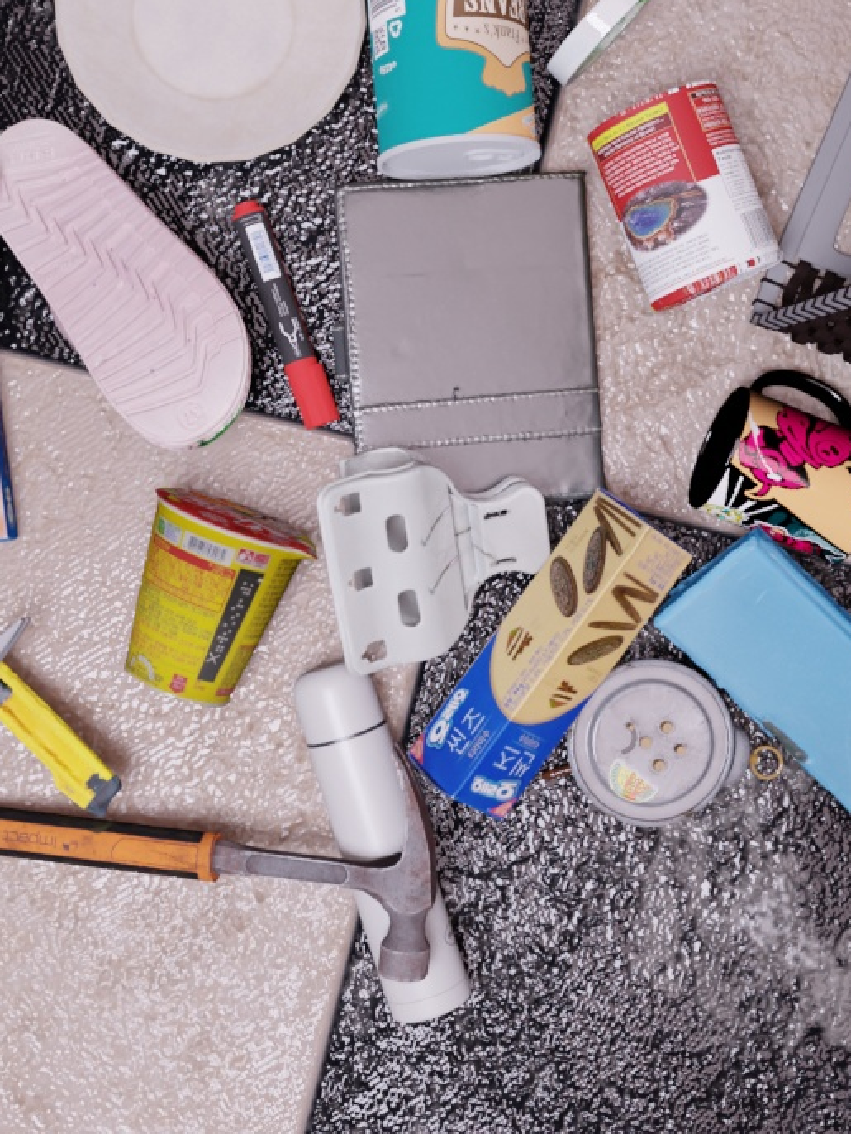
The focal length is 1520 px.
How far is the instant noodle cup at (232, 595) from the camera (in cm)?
91.9
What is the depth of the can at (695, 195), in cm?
93.9
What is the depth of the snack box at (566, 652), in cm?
93.0
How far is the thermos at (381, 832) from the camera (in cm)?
94.5
